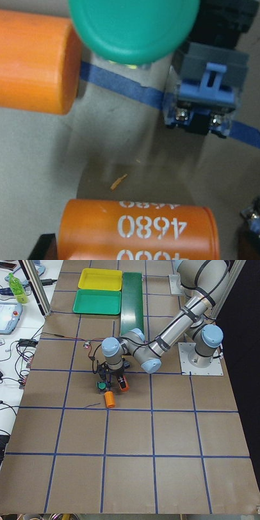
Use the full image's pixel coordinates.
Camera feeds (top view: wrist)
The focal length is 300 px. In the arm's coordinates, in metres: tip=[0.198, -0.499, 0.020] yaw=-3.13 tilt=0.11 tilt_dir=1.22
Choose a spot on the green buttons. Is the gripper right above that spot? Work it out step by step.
Green buttons: at (132, 16)
Where the gripper would land: (144, 238)
Gap right in the image ≈ -0.004 m
Gap up in the image ≈ 0.105 m
Image right, in the arm's axes = (cos(yaw), sin(yaw)) = (cos(-3.13), sin(-3.13)) = (-1.000, -0.012)
Image up, in the arm's axes = (-sin(yaw), cos(yaw)) = (0.012, -1.000)
Move = gap right · image right + gap up · image up = -0.004 · (-1.000, -0.012) + 0.105 · (0.012, -1.000) = (0.005, -0.105) m
Target = tip + move = (0.198, -0.499) + (0.005, -0.105) = (0.203, -0.604) m
Distance to move = √(0.005² + (-0.105)²) = 0.105 m
Lined up (within 0.02 m)? 0.105 ≥ 0.02, so no
